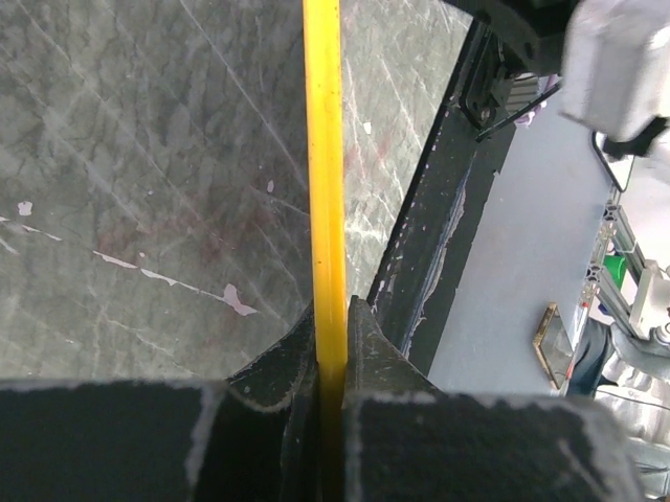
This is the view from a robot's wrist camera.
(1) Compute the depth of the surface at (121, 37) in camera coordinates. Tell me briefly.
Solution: Its depth is about 24.8cm.
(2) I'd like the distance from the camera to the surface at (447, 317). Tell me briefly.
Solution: I'd estimate 48.4cm.
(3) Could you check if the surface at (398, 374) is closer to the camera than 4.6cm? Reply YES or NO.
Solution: NO
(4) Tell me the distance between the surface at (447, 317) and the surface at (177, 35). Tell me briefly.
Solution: Roughly 36.3cm.
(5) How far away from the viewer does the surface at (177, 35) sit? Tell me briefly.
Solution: 26.6cm, roughly.
